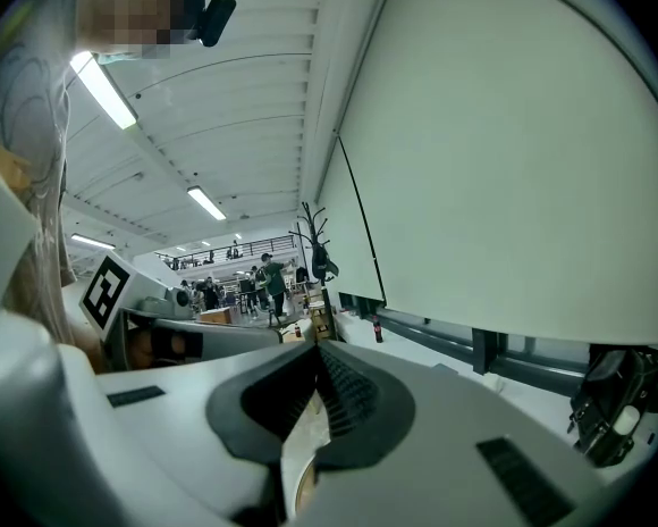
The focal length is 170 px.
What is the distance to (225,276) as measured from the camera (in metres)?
4.43

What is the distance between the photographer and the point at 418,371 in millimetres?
67

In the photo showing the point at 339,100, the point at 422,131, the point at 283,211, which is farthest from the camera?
the point at 283,211

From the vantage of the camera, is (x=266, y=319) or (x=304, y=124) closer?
(x=304, y=124)

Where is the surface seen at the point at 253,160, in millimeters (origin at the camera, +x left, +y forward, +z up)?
(1099, 2150, 1515)

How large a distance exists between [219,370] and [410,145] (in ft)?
3.73

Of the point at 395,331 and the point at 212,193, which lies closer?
the point at 395,331

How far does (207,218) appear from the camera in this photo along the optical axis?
3.35 m

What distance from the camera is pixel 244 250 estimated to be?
14.708ft

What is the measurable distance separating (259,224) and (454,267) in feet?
13.60

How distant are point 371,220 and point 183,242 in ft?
15.77

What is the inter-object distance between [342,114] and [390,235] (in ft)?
4.35

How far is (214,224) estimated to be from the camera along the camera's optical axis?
3767 mm

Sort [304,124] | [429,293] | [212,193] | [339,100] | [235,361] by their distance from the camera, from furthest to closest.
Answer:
[212,193] → [304,124] → [339,100] → [429,293] → [235,361]

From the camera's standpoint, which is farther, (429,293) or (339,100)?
(339,100)

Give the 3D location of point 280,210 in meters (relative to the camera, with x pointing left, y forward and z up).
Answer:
(1.196, 4.046, 1.316)

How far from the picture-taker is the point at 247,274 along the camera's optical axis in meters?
4.54

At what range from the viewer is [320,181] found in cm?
267.8

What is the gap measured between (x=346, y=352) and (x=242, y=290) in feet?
16.80

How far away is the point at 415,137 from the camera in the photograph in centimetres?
73.7

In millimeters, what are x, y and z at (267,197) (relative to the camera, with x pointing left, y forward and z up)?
(1277, 3277, 1380)

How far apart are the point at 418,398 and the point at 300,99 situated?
7.467 ft

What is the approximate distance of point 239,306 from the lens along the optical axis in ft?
14.95
